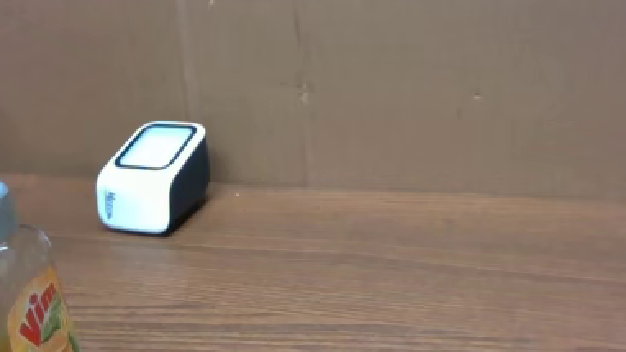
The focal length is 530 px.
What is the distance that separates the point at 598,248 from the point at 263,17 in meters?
0.420

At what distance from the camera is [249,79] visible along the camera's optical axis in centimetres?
63.4

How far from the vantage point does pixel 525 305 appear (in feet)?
1.362

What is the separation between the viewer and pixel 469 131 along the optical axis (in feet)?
1.945

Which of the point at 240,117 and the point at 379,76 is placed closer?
the point at 379,76

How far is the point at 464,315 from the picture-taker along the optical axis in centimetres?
40.8

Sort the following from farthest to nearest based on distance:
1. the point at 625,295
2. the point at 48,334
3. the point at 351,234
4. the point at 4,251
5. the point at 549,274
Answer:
the point at 351,234, the point at 549,274, the point at 625,295, the point at 48,334, the point at 4,251

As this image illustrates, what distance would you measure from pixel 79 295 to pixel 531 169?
480 millimetres

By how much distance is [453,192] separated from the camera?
2.043 feet

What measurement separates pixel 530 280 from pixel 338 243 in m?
0.179

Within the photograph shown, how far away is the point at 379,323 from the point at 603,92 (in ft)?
1.137

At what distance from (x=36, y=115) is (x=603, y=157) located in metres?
0.710

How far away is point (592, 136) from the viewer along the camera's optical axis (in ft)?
1.850

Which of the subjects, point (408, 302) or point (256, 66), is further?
point (256, 66)

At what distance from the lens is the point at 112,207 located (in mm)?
557

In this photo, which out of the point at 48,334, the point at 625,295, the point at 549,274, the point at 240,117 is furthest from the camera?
the point at 240,117

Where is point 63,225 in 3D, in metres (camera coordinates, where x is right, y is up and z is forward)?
(-0.282, -0.056, 0.597)

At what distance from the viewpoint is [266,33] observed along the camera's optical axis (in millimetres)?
609

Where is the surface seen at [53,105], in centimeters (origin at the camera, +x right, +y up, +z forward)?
(-34.8, 9.4, 71.6)

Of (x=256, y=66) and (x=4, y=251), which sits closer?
(x=4, y=251)

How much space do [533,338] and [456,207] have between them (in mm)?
223

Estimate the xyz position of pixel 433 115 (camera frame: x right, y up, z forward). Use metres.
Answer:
(0.135, 0.067, 0.597)

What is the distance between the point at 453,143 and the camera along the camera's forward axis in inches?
23.71
